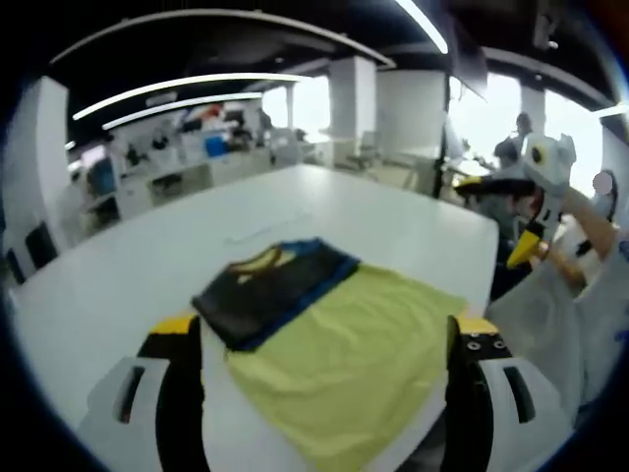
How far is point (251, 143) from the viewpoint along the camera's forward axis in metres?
2.458

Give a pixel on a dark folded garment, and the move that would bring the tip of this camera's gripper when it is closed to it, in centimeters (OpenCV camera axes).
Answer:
[267,287], offset (-10.2, 5.8, 25.8)

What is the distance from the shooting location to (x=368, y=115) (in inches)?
156.16

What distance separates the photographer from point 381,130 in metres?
4.394

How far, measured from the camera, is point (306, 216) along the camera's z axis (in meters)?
0.657

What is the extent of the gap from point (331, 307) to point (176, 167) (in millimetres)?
2298

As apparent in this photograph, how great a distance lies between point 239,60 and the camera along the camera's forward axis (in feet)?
10.191

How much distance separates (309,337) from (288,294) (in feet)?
0.324

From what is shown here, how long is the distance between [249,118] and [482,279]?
561.4 cm

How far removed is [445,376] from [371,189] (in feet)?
2.603

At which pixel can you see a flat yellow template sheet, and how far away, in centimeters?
[344, 359], 25.5 centimeters

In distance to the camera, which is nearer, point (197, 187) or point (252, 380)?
point (252, 380)

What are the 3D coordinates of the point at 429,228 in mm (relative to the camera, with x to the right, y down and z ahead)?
(328, -7, 580)

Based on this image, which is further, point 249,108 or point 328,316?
point 249,108

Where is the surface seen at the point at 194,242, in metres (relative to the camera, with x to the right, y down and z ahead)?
(-0.372, 0.033, 0.526)

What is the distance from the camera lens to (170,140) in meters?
3.965

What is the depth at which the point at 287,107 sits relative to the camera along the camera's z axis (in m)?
4.846

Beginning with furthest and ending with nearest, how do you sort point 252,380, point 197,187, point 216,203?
point 197,187, point 216,203, point 252,380

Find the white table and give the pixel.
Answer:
[118,285]

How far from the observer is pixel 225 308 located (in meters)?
0.323
